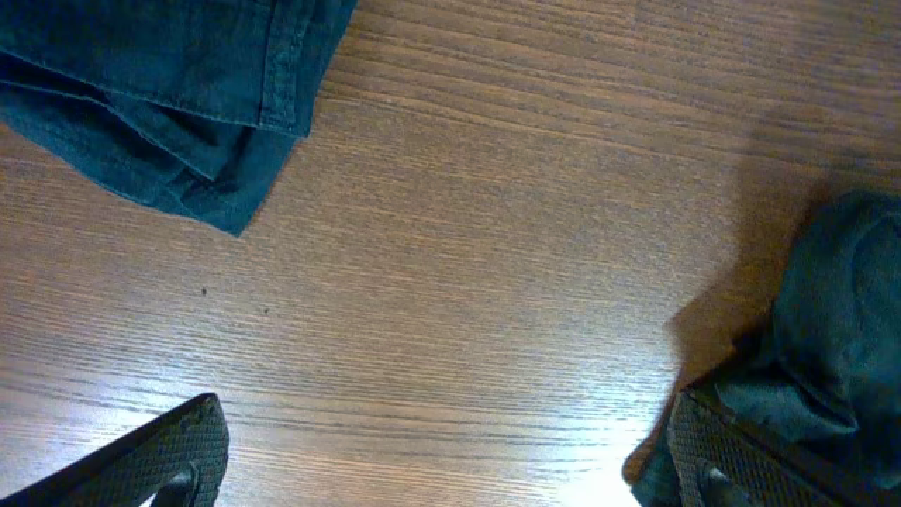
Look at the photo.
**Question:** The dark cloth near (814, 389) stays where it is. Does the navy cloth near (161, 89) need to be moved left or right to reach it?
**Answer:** Right

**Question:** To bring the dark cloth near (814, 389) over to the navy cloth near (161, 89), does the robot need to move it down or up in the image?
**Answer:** Up

